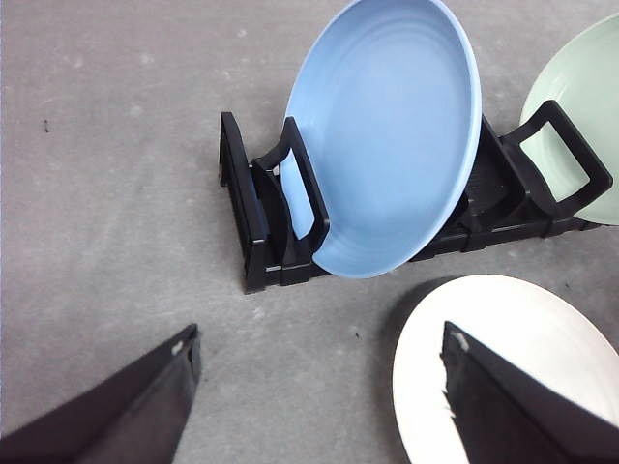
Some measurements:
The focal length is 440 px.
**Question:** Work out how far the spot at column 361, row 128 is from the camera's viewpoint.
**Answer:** around 0.348 m

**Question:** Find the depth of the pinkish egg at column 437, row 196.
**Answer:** pinkish egg not visible

